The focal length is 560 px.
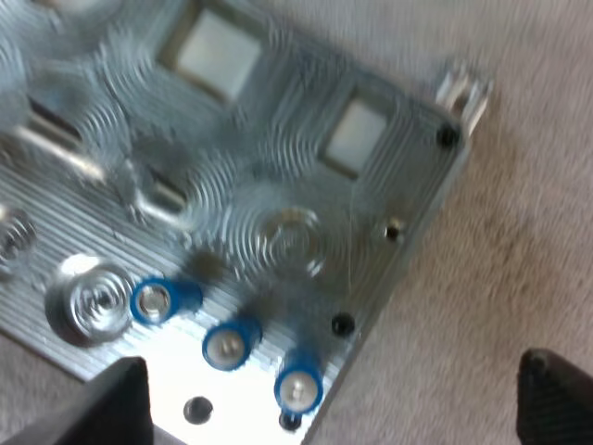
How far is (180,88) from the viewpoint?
258 mm

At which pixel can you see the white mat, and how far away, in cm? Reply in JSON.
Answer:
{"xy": [518, 233], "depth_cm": 31.0}

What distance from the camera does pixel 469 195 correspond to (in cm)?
31.1

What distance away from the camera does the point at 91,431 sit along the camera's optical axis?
8.2cm

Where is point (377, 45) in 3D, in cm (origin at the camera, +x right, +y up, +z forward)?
(4.1, 10.3, 31.4)

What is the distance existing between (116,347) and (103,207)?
6.2 centimetres

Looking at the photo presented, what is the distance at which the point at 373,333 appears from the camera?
0.306 m

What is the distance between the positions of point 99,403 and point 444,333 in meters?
0.247

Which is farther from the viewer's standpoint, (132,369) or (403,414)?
(403,414)

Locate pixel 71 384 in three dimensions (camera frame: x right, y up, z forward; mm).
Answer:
(-123, -81, 302)

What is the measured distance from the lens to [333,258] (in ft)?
0.829

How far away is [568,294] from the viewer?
30.8 cm

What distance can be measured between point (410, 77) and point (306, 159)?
98mm

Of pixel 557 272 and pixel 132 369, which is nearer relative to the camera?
pixel 132 369

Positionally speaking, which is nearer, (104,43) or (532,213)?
(104,43)

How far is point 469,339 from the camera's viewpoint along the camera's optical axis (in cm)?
30.6

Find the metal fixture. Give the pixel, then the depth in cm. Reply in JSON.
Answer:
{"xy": [277, 138], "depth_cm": 25.5}

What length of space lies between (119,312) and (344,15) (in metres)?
0.198

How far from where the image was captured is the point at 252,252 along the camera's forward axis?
0.827 ft
